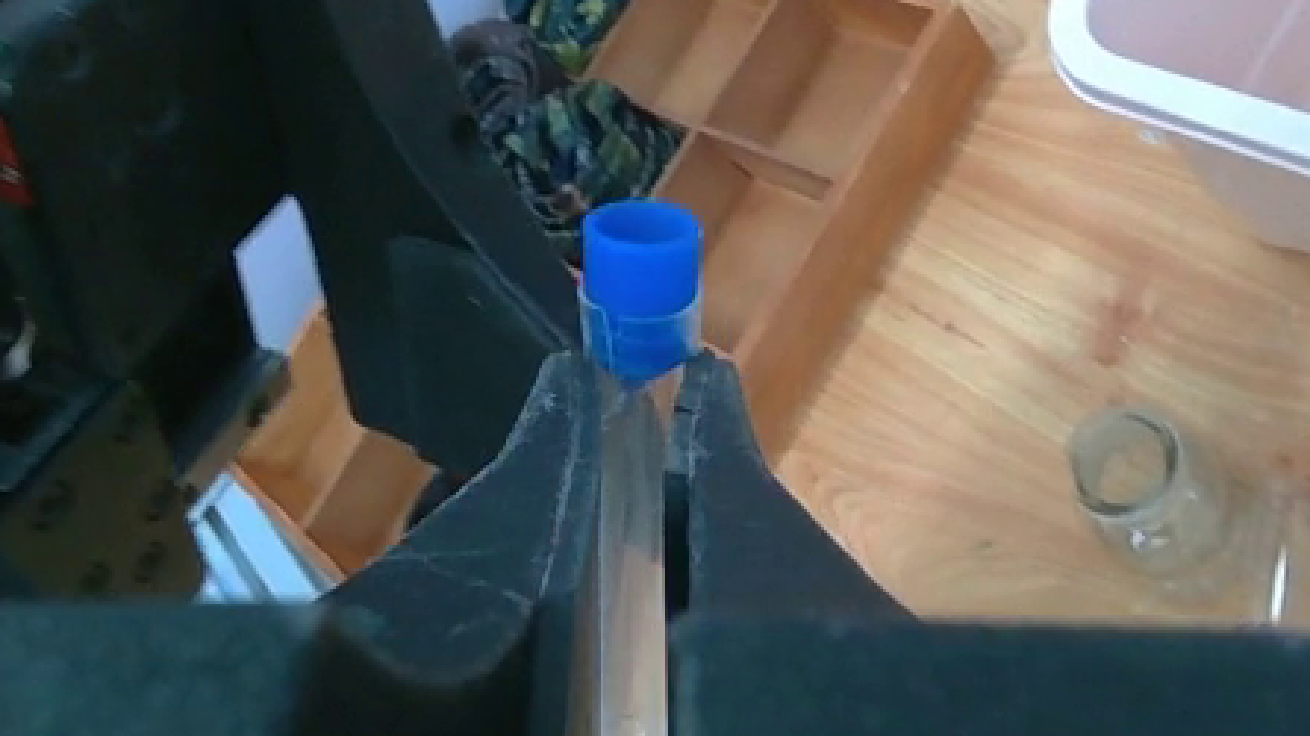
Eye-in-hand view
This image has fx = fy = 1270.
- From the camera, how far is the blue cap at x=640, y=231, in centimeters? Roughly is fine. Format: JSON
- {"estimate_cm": 14}
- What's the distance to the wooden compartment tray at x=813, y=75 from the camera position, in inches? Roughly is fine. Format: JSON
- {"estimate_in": 24}
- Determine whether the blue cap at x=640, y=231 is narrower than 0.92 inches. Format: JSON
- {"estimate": true}
